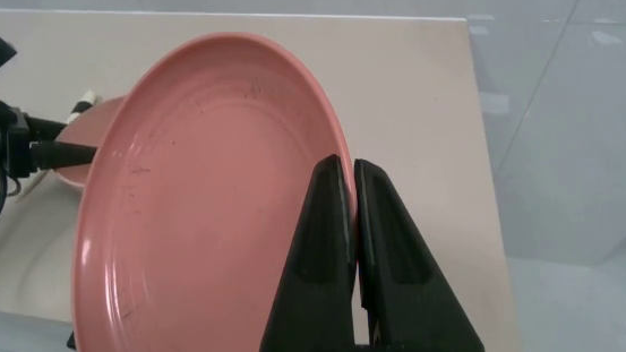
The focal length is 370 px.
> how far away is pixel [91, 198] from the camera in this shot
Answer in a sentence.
The depth is 0.200 m.
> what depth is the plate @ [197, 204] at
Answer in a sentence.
That's 0.184 m.
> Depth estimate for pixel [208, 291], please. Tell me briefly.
Depth: 0.170 m.
